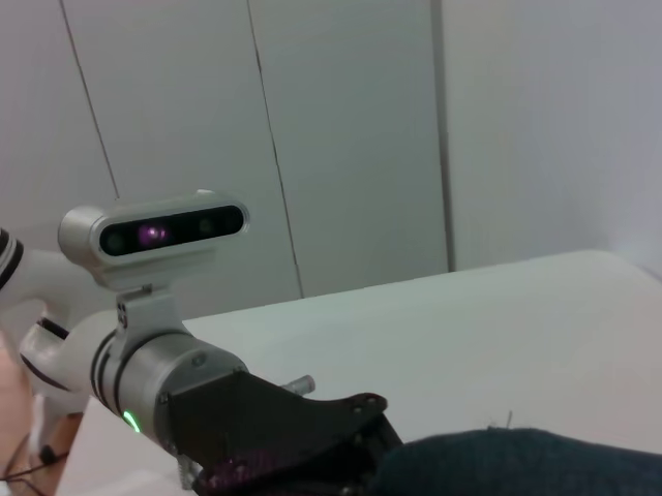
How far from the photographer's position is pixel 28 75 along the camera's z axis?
135.2cm

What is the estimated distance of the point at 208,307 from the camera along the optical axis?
63.27 inches

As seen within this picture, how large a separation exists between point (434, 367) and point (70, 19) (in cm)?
112.9

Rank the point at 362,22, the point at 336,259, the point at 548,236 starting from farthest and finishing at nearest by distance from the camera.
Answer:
the point at 336,259, the point at 362,22, the point at 548,236

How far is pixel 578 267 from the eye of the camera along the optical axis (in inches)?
28.58

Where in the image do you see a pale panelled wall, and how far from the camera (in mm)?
(341, 135), 1429 mm

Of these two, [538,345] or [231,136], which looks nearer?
[538,345]

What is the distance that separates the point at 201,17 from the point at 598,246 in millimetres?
930

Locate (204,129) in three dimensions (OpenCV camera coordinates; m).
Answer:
(-0.301, -0.273, 1.413)

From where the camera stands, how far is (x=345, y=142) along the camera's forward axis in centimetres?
143.5

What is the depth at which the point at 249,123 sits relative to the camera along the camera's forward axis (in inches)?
55.48

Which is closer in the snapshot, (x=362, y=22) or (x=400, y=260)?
(x=362, y=22)

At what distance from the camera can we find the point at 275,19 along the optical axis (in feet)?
4.30

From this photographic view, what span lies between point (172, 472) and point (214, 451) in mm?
264

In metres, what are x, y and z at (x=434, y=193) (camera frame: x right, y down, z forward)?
(0.232, -0.138, 1.500)

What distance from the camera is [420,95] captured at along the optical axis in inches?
54.95

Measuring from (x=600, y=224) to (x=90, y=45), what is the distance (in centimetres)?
108.4

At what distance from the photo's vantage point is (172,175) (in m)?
1.46
